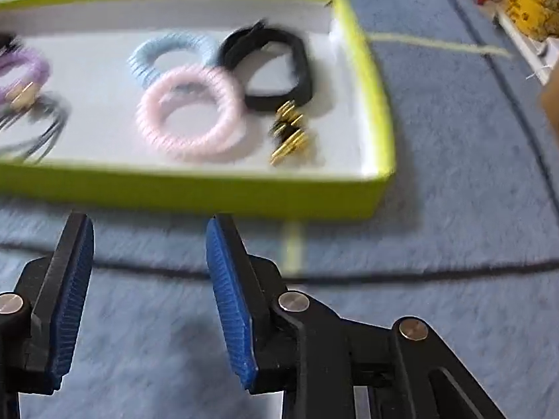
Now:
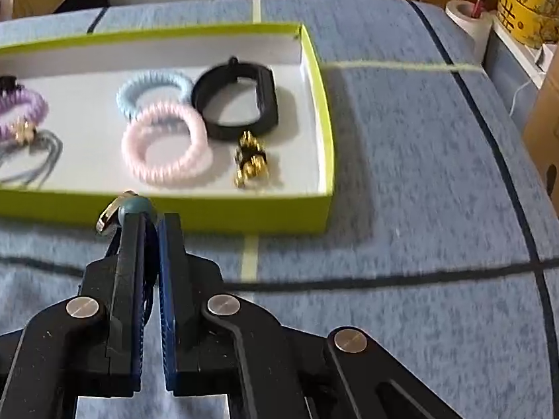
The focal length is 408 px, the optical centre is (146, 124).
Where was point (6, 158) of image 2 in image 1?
[3, 125]
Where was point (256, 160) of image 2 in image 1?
[295, 135]
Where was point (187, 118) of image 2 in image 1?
[214, 85]
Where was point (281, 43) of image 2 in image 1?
[311, 9]
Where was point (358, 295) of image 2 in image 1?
[408, 290]
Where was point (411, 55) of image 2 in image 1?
[440, 35]
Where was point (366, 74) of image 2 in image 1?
[398, 50]
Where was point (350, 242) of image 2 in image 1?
[397, 232]
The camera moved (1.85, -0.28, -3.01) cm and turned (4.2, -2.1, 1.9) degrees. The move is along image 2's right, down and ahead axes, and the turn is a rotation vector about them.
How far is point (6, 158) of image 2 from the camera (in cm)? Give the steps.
In image 1: (3, 125)
Lens distortion: too large to triangulate
Depth by eye: about 26.4 cm
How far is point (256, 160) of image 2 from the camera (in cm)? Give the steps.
In image 1: (295, 135)
Lens distortion: too large to triangulate
Depth by eye: about 20.5 cm
